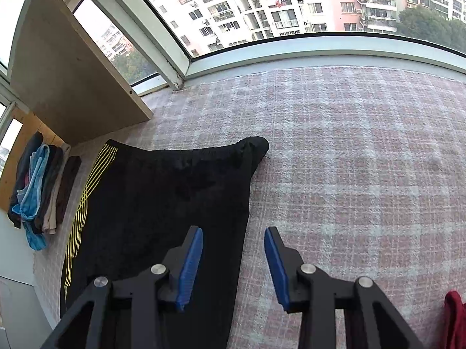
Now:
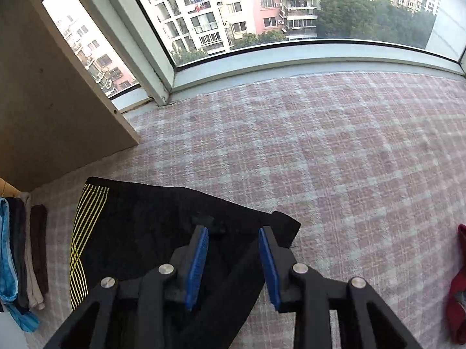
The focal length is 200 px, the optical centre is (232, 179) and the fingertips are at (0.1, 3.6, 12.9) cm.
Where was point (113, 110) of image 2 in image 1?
[129, 91]
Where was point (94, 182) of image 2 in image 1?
[110, 144]
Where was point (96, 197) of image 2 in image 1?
[109, 154]
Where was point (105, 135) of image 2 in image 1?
[125, 109]
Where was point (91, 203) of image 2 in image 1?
[104, 158]
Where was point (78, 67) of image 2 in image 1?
[101, 58]
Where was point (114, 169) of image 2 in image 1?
[129, 136]
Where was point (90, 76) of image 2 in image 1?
[111, 64]
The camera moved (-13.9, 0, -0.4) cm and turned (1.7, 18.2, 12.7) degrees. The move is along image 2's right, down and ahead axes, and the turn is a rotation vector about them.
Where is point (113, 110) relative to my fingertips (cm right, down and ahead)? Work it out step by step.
Match in image 1: (129, 91)
Lens distortion: too large to triangulate
Estimated depth ~ 24.0 cm
Right of the camera ~ -17.2 cm
Down from the camera ~ -9.9 cm
From the fingertips = (right, down, depth) - fingertips = (-17.2, -9.9, 24.0) - (0.1, 3.6, 12.9) = (-17.3, -13.5, 11.1) cm
Between the fingers? no
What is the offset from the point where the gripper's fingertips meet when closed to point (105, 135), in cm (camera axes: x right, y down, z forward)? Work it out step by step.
Match in image 1: (125, 109)
Lens distortion: too large to triangulate
Estimated depth ~ 26.5 cm
Right of the camera ~ -20.1 cm
Down from the camera ~ -7.0 cm
From the fingertips = (right, down, depth) - fingertips = (-20.1, -7.0, 26.5) - (0.1, 3.6, 12.9) = (-20.2, -10.6, 13.6) cm
Between the fingers? no
